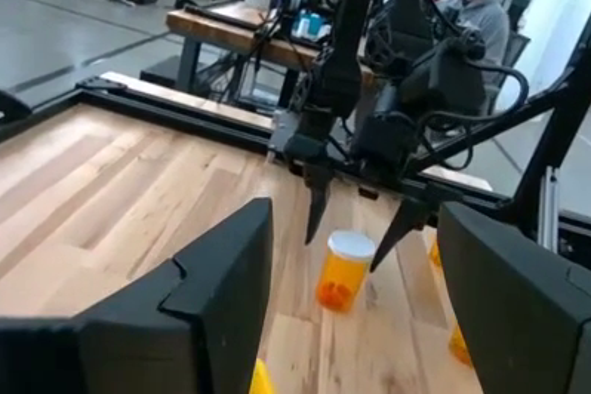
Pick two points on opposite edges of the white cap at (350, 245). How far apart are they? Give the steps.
Actual size ≈ 4.5 cm
Endpoints: (328, 240), (374, 251)
Apparent size = √((374 - 328)² + (251 - 240)²) = 47 px
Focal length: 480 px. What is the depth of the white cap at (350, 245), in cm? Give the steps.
Distance from the camera = focal length · actual size / apparent size = 480 · 4.5 / 47 = 46.0 cm
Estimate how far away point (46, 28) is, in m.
4.014
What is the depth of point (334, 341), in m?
0.432
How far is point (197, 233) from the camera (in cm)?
52.8
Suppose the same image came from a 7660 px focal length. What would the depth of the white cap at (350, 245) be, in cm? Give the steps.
Distance from the camera = focal length · actual size / apparent size = 7660 · 4.5 / 47 = 733.4 cm
